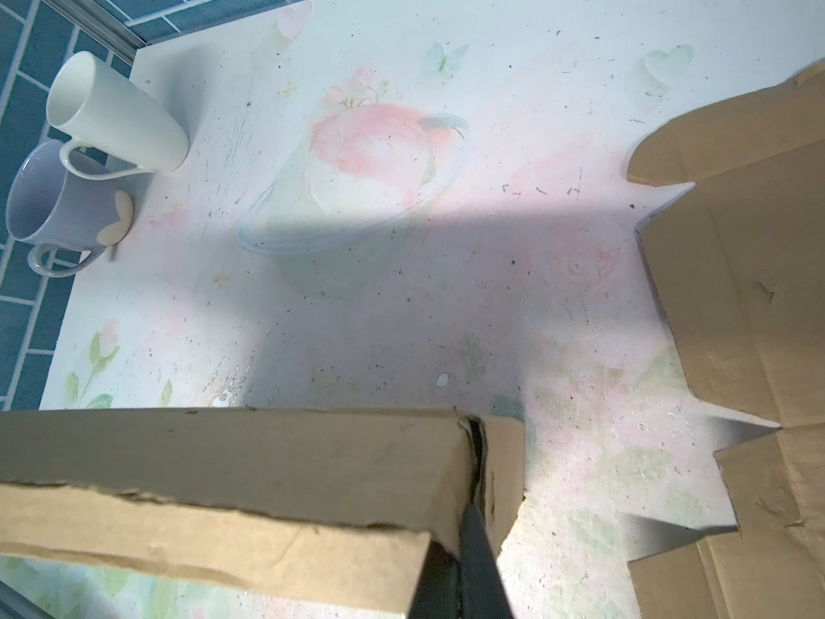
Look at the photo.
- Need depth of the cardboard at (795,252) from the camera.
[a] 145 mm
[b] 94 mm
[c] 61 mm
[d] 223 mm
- d
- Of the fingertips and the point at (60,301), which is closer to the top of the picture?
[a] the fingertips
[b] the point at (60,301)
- b
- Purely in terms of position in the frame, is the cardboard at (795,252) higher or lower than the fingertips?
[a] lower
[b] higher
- b
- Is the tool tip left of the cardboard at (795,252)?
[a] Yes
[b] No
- a
